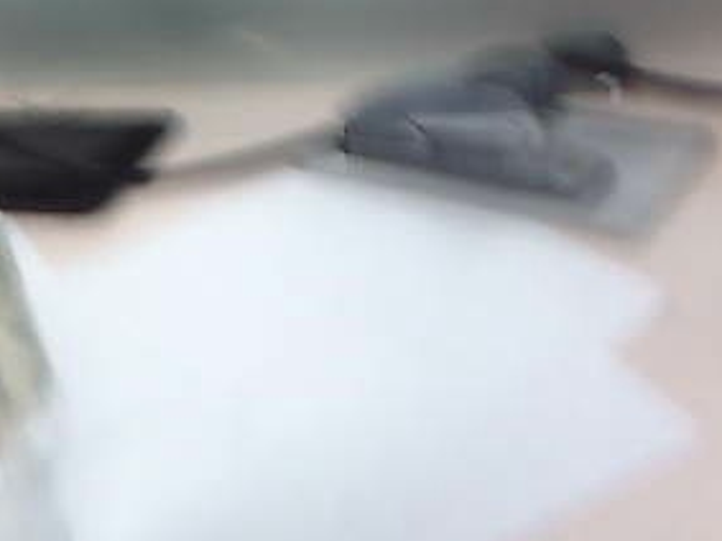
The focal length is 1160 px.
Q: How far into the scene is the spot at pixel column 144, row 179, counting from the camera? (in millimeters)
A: Somewhere near 617mm.
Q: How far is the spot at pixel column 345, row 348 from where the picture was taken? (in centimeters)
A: The spot at pixel column 345, row 348 sits about 47.8cm away.
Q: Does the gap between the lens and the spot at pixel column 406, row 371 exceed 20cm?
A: Yes.
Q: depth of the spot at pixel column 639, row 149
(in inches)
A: The camera is 21.8in from the spot at pixel column 639, row 149.
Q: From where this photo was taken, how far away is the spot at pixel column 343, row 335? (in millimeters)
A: 485mm or so.
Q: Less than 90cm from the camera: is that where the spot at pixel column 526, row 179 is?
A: Yes.
